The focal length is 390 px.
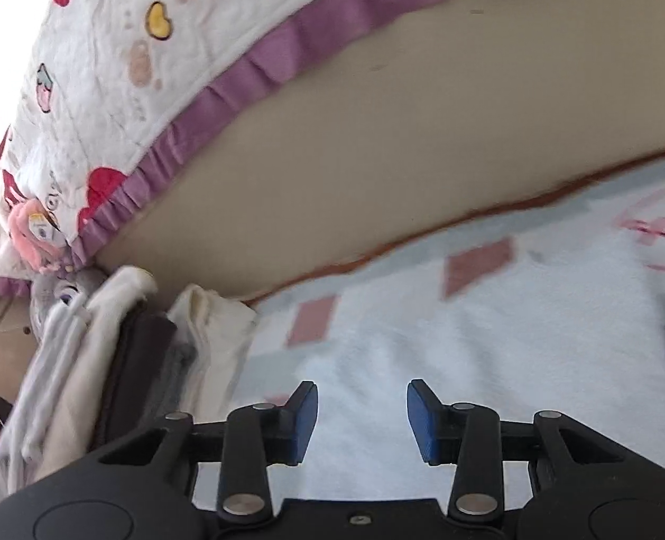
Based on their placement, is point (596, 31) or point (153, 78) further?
point (153, 78)

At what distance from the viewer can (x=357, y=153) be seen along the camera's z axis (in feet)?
1.117

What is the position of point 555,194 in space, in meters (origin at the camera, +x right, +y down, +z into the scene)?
(0.194, -0.069, 0.300)

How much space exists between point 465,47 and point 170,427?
28.8 centimetres

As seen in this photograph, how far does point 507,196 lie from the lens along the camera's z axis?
0.322 metres

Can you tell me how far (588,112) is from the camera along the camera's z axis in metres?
0.240

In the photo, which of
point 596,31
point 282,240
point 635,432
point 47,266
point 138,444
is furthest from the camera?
point 47,266

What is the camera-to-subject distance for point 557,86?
237mm

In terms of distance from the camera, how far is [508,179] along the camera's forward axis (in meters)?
0.310

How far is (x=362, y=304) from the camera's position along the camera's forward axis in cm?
40.0

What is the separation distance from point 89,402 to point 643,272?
0.512m

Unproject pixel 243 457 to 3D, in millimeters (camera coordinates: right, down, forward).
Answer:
(-18, 36, 68)

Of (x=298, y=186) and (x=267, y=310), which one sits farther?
(x=267, y=310)

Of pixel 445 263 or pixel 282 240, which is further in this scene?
pixel 282 240

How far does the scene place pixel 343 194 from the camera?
1.239ft

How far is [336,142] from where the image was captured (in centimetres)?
33.8

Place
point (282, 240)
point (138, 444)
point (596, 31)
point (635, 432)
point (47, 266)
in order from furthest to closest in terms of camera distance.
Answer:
1. point (47, 266)
2. point (282, 240)
3. point (596, 31)
4. point (635, 432)
5. point (138, 444)

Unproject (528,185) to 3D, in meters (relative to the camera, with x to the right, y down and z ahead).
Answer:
(0.169, -0.076, 0.306)

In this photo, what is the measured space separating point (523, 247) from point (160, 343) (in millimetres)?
406

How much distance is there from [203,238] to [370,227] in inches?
9.03

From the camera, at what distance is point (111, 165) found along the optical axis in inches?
17.55

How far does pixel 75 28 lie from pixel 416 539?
530 millimetres

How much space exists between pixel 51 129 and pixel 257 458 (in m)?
0.631
